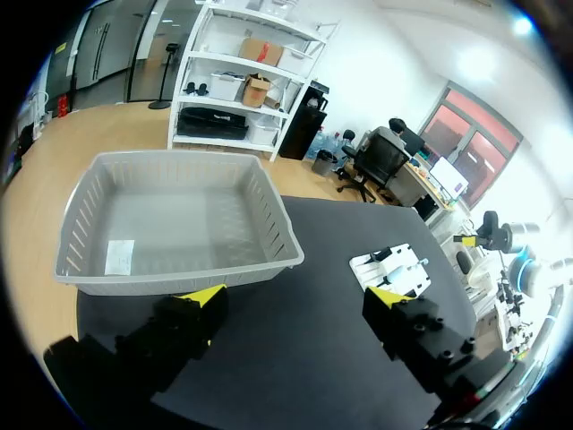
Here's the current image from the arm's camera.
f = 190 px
Operator: Check which of pixel (218,112) and pixel (295,122) is farther from the camera. Use a full sentence.
Robot: Of pixel (218,112) and pixel (295,122), the more distant from the viewpoint is pixel (295,122).
Operator: How far is pixel (200,269) from me, looking through this camera? Use a full sentence.
Robot: The distance between the lens and pixel (200,269) is 0.25 metres.
Operator: How far off is pixel (200,269) from pixel (394,288)? Use a full sentence.
Robot: Pixel (394,288) and pixel (200,269) sit about 0.40 metres from each other.
Operator: Of the two, pixel (354,88) and pixel (394,288), which one is farther back? Use a full sentence.
Robot: Of pixel (354,88) and pixel (394,288), the one sitting further away is pixel (354,88).
Operator: How far off is pixel (218,112) from pixel (415,120)? Use a full sentence.
Robot: The vector from pixel (415,120) to pixel (218,112) has a length of 3.13 metres.
Operator: Please report how much more distance separates the camera from pixel (415,120) than from pixel (183,327). Use a full sentence.
Robot: The range offset of pixel (415,120) beyond pixel (183,327) is 2.44 metres.
